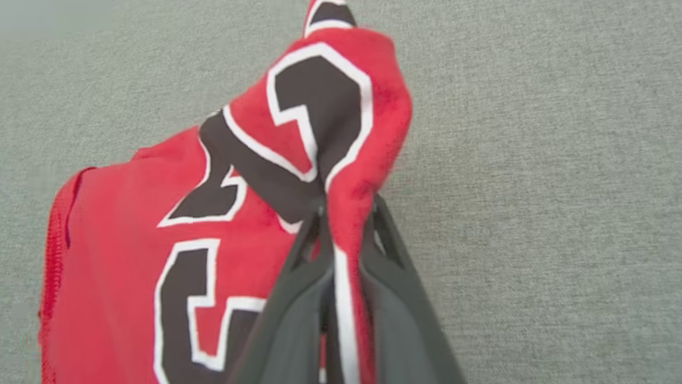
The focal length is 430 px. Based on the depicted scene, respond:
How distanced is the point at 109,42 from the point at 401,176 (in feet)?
0.994

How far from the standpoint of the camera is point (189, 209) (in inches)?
5.06

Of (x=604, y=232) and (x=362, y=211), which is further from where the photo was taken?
(x=604, y=232)

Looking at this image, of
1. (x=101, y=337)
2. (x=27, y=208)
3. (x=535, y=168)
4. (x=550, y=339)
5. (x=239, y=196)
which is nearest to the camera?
(x=239, y=196)

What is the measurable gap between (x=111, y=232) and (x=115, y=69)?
0.776 feet

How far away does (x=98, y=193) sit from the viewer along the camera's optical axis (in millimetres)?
163

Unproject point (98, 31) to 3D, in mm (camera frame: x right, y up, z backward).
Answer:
(-226, 150, -381)

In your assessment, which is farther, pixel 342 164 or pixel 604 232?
pixel 604 232

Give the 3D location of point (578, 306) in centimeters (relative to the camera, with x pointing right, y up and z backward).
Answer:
(9.2, -4.5, -16.8)

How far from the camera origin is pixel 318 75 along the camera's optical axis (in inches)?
3.88

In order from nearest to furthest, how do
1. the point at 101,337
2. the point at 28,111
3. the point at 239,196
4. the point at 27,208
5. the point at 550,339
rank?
the point at 239,196 < the point at 101,337 < the point at 550,339 < the point at 27,208 < the point at 28,111

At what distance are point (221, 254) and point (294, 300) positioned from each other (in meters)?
0.045

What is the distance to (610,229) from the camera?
177mm

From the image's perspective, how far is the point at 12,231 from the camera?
0.269 m

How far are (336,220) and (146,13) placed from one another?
376 mm

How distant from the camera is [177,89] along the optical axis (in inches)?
11.45

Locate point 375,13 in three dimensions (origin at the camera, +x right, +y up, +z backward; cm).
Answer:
(2.3, 11.8, -27.7)

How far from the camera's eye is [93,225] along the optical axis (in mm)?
157

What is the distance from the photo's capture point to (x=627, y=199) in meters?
0.181

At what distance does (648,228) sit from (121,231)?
0.201 meters

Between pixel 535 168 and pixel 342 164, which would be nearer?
pixel 342 164

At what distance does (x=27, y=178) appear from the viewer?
0.291 metres

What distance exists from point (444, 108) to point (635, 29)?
0.357 ft
